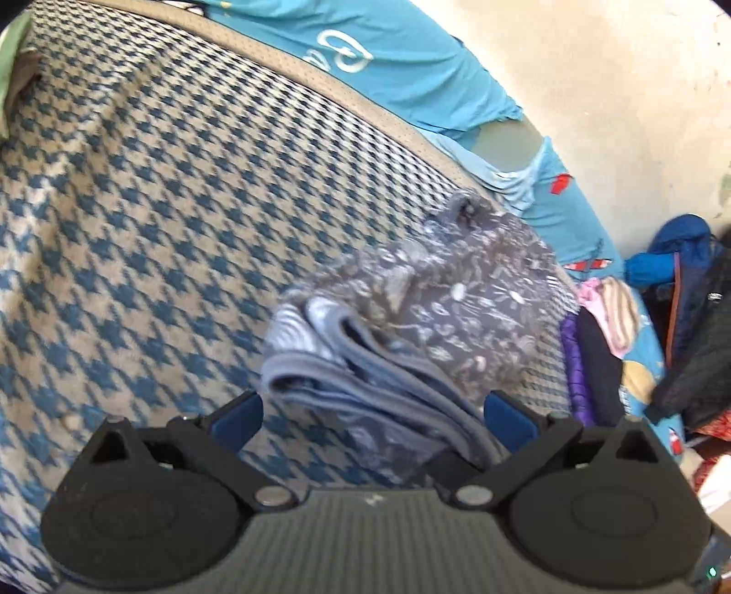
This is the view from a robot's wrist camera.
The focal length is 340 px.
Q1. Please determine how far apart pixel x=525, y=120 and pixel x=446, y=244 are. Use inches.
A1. about 15.1in

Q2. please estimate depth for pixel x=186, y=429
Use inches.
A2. about 3.2in

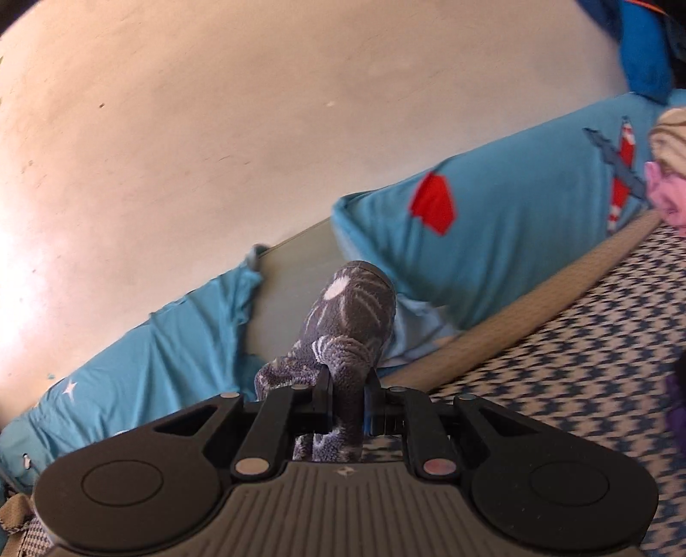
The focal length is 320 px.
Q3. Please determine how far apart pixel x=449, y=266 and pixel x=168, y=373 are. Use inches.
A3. about 12.5in

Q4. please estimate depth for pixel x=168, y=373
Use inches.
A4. about 12.1in

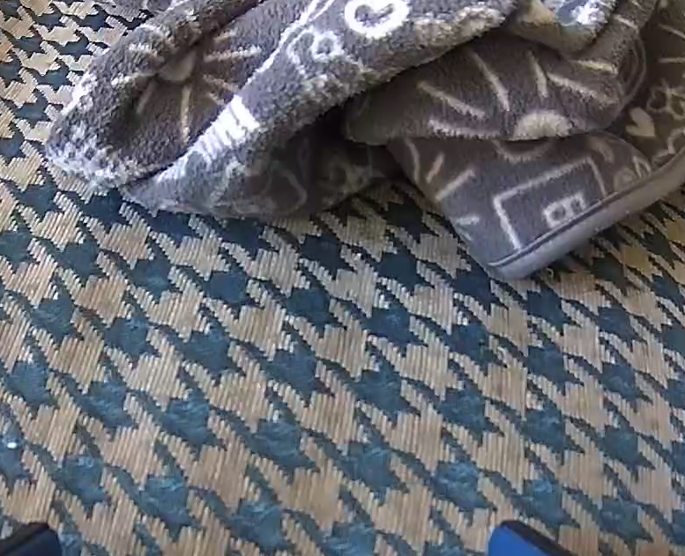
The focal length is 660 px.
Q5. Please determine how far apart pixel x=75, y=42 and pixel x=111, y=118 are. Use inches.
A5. about 6.0in

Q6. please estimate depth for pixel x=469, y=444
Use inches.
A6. about 7.5in

